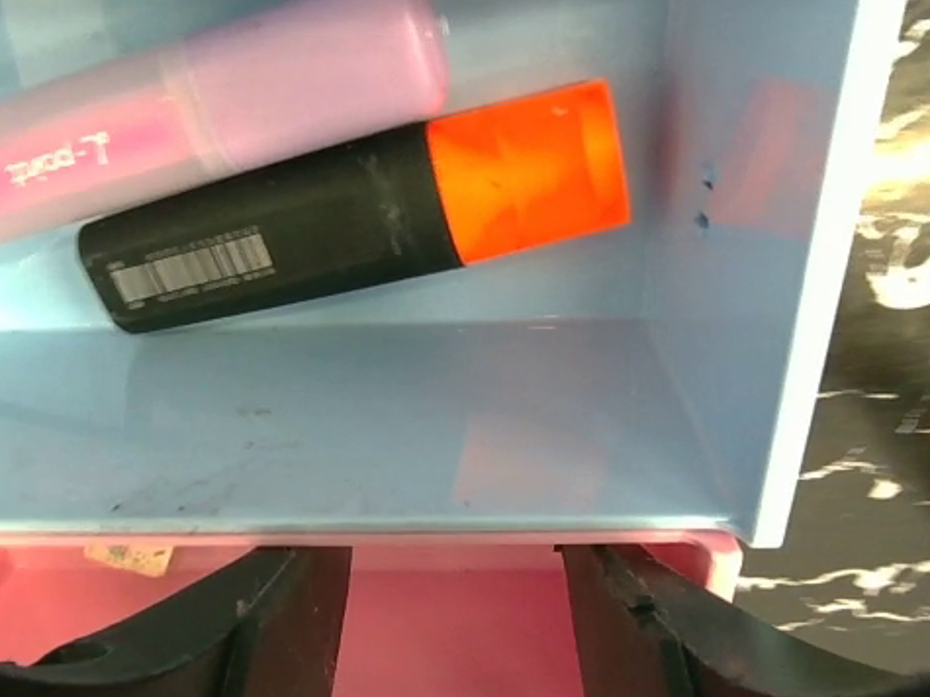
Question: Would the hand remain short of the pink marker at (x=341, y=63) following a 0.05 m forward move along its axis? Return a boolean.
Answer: false

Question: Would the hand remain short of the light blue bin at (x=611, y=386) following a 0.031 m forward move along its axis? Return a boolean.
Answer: false

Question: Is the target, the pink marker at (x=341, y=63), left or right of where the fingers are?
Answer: left

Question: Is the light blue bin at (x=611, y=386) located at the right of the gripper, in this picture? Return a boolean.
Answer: true

